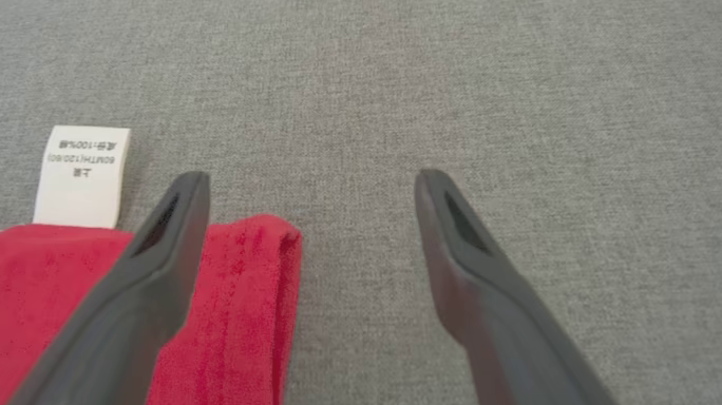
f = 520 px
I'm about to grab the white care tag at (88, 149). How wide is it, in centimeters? roughly 2.5 cm
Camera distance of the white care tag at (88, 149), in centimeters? roughly 15.8 cm
